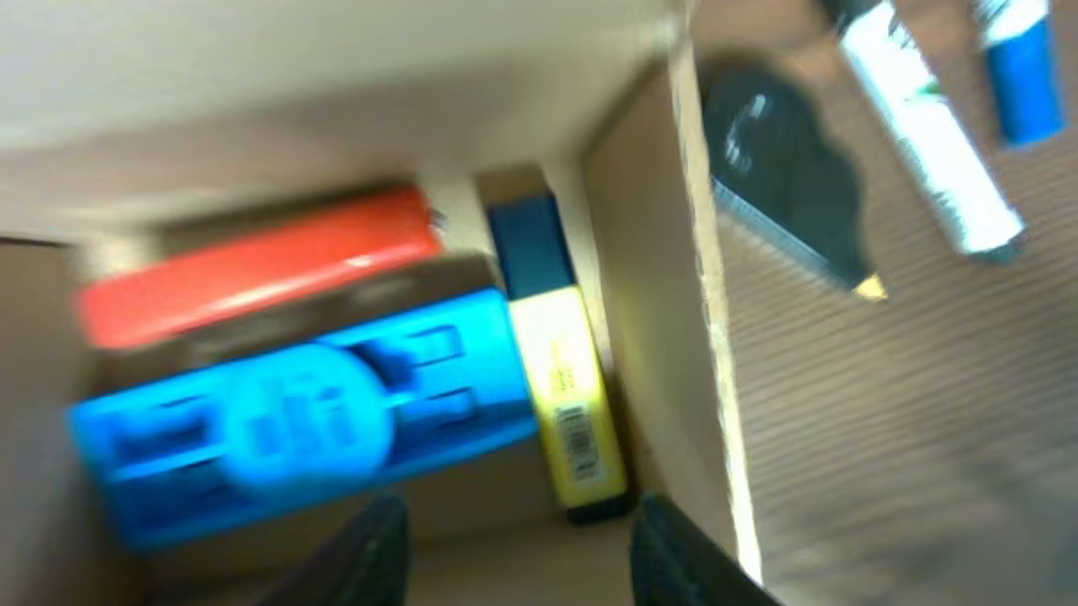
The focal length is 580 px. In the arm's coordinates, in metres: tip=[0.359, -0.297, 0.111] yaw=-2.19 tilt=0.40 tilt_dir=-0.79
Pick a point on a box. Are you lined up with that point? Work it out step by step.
Box: at (468, 89)
Where the gripper would land: (489, 400)
Error right in the image ≈ -0.007 m
Error up in the image ≈ 0.079 m
Image right, in the arm's axes = (cos(yaw), sin(yaw)) = (cos(-2.19), sin(-2.19)) = (-0.580, -0.814)
Image up, in the arm's axes = (-sin(yaw), cos(yaw)) = (0.814, -0.580)
Move = error right × image right + error up × image up = -0.007 × (-0.580, -0.814) + 0.079 × (0.814, -0.580) = (0.068, -0.040) m
New position = tip + move = (0.359, -0.297) + (0.068, -0.040) = (0.427, -0.337) m
Length of the move = √(0.068² + (-0.040)²) = 0.079 m
Lined up (within 0.02 m)? 0.079 ≥ 0.02, so no
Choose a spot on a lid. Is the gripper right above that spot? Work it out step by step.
Lid: at (529, 233)
Where the gripper would land: (489, 400)
Error right in the image ≈ 0.012 m
Error up in the image ≈ 0.057 m
Image right, in the arm's axes = (cos(yaw), sin(yaw)) = (cos(-2.19), sin(-2.19)) = (-0.580, -0.814)
Image up, in the arm's axes = (-sin(yaw), cos(yaw)) = (0.814, -0.580)
Move = error right × image right + error up × image up = 0.012 × (-0.580, -0.814) + 0.057 × (0.814, -0.580) = (0.039, -0.043) m
New position = tip + move = (0.359, -0.297) + (0.039, -0.043) = (0.398, -0.340) m
Length of the move = √(0.039² + (-0.043)²) = 0.058 m
Lined up (within 0.02 m)? 0.058 ≥ 0.02, so no
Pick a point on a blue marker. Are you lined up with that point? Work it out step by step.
Blue marker: at (1025, 112)
Where the gripper would land: (489, 400)
Error right in the image ≈ 0.190 m
Error up in the image ≈ 0.102 m
Image right, in the arm's axes = (cos(yaw), sin(yaw)) = (cos(-2.19), sin(-2.19)) = (-0.580, -0.814)
Image up, in the arm's axes = (-sin(yaw), cos(yaw)) = (0.814, -0.580)
Move = error right × image right + error up × image up = 0.190 × (-0.580, -0.814) + 0.102 × (0.814, -0.580) = (-0.027, -0.214) m
New position = tip + move = (0.359, -0.297) + (-0.027, -0.214) = (0.332, -0.511) m
Length of the move = √((-0.027)² + (-0.214)²) = 0.216 m
Lined up (within 0.02 m)? 0.216 ≥ 0.02, so no
